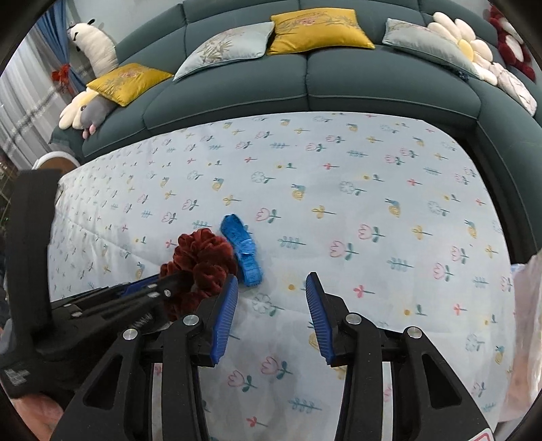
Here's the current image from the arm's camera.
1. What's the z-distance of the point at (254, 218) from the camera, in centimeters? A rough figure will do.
20 cm
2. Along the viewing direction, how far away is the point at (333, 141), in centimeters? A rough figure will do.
24 cm
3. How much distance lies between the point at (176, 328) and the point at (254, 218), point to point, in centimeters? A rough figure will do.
14 cm
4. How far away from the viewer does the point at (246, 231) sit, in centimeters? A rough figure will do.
19 cm
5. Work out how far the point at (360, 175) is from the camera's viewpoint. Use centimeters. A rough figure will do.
20 cm
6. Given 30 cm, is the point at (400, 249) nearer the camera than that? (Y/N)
Y
